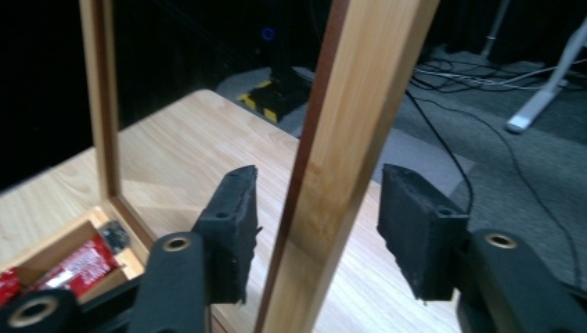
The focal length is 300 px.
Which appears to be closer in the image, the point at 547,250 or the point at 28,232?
the point at 28,232

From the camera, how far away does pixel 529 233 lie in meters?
0.989

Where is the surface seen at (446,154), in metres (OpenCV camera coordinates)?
(0.649, -0.049, 1.268)

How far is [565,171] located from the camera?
1148 millimetres

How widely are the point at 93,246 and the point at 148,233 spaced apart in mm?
75

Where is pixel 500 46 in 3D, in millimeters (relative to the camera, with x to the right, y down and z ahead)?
(1132, -653, 1629)

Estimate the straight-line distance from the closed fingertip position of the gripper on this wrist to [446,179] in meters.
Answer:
1.222

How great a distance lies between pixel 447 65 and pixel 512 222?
106.8 centimetres

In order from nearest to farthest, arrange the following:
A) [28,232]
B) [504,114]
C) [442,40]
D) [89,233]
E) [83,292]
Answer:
[83,292] → [89,233] → [28,232] → [504,114] → [442,40]

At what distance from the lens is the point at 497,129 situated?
4.391ft

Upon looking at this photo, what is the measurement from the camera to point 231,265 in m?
0.073

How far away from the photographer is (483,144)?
128.4cm

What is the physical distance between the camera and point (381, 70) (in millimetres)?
64

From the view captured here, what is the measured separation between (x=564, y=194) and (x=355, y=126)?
4.577 feet

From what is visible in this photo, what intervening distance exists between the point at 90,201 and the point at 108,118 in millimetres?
205

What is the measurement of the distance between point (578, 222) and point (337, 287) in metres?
1.164

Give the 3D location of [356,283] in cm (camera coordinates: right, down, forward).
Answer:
(5.9, 10.9, 27.8)

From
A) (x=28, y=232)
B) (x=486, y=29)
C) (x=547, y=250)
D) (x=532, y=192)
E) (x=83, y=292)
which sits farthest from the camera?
(x=486, y=29)

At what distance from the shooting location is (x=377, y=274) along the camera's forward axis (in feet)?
0.927

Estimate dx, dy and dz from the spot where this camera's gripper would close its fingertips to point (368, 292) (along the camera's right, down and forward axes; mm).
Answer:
(60, 107, 160)

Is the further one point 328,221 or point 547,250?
point 547,250

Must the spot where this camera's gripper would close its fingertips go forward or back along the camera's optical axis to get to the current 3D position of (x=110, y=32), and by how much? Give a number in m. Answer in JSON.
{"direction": "forward", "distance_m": 0.088}

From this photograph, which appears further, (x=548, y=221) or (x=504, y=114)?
(x=504, y=114)

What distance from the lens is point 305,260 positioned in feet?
0.290

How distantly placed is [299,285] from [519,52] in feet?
6.770

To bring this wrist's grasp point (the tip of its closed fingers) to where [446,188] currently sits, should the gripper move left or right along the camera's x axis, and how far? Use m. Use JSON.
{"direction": "right", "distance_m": 0.581}

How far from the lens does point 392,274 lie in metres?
0.281
